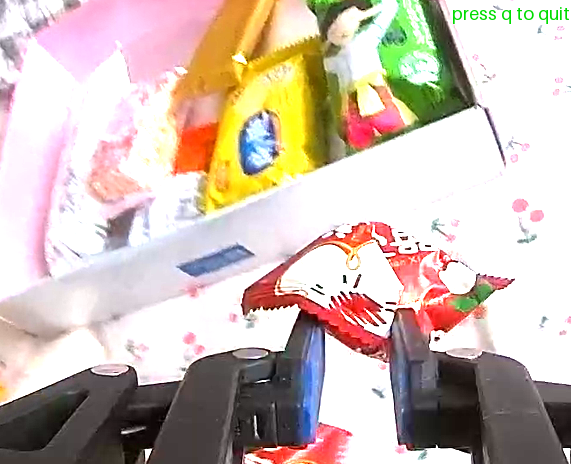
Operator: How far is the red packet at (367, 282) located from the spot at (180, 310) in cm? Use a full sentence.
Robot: The vector from the red packet at (367, 282) to the spot at (180, 310) has a length of 17.2cm.
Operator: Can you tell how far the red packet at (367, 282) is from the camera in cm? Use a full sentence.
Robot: From the viewpoint of this photo, the red packet at (367, 282) is 13.4cm away.
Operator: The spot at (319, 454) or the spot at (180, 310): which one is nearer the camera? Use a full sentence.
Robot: In this photo, of the spot at (319, 454) and the spot at (180, 310), the one closer to the camera is the spot at (319, 454).
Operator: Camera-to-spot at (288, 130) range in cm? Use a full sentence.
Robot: Along the camera's viewing axis, the spot at (288, 130) is 26.9cm out.
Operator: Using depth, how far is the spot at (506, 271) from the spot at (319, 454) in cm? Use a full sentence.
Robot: From the spot at (506, 271) to the spot at (319, 454) it is 9.3cm.
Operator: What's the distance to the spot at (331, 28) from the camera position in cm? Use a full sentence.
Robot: The spot at (331, 28) sits 26.1cm from the camera.
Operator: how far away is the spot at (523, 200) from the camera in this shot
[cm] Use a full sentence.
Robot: The spot at (523, 200) has a depth from the camera of 23.1cm.
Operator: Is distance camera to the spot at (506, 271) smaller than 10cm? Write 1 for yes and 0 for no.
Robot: 0
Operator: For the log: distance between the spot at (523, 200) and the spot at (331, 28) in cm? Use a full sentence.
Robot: In the real scene, the spot at (523, 200) and the spot at (331, 28) are separated by 10.6cm, point to point.
